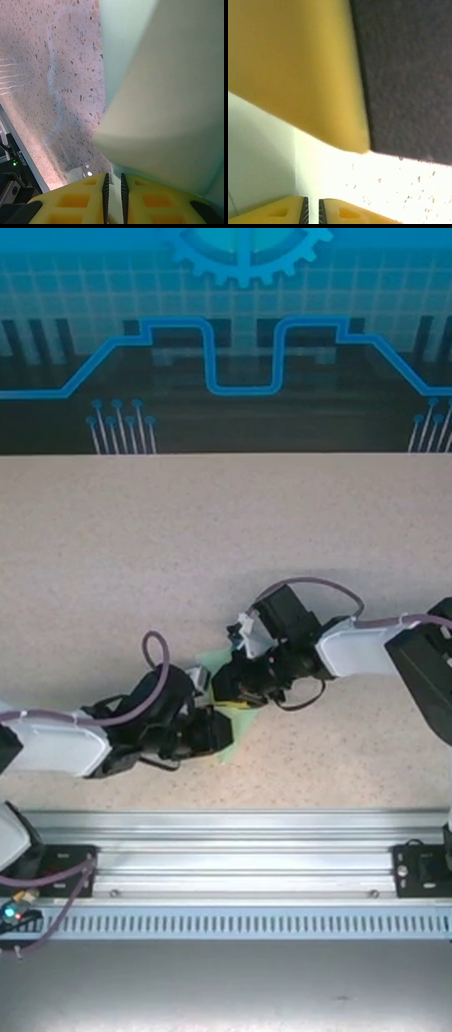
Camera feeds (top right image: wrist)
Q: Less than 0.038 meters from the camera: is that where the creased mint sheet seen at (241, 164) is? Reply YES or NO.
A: NO.
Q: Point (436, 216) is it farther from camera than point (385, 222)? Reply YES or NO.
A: YES.
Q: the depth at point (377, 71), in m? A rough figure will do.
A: 0.03 meters.
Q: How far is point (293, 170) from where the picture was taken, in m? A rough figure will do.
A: 0.09 meters.
